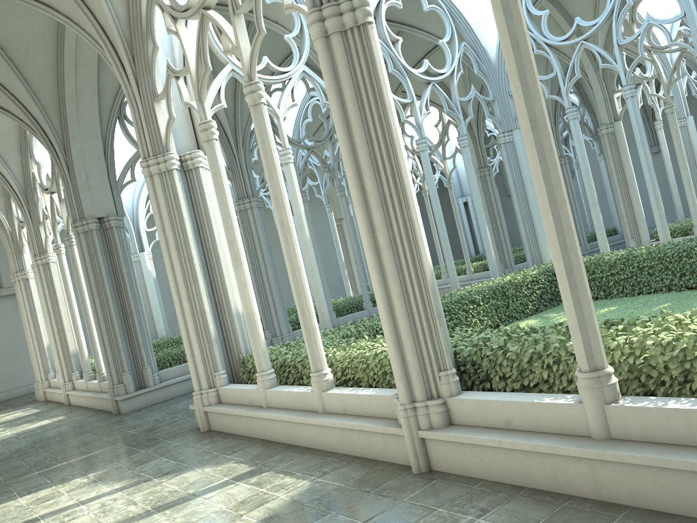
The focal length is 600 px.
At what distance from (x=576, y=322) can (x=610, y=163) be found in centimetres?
1444

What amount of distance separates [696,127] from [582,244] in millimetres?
9098

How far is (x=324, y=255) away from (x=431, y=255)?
7.75 meters

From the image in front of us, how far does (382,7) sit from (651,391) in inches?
396

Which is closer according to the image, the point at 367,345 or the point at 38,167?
the point at 367,345

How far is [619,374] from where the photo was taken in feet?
14.4

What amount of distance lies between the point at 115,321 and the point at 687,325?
10.9m

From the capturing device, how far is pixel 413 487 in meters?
4.85

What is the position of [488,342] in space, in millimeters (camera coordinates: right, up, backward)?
(1274, -741, -5497)

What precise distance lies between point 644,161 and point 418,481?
938cm

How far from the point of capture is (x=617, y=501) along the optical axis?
3800mm

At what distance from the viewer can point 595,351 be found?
3971mm

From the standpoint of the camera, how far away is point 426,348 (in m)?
5.12

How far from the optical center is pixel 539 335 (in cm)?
485

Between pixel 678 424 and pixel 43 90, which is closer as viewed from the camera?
pixel 678 424

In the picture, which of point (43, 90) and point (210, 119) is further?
point (43, 90)

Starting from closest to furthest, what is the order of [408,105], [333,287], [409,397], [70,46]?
1. [409,397]
2. [70,46]
3. [408,105]
4. [333,287]

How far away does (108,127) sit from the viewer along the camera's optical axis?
12.9 meters

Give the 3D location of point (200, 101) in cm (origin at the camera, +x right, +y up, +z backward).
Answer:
(-189, 203, -769)

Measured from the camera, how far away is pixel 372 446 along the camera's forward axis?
5.74m

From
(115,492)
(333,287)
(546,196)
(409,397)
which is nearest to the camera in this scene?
(546,196)

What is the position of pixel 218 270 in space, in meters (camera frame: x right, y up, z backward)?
(-1.94, -0.13, -9.04)

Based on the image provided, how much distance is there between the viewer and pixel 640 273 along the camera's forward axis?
36.9ft
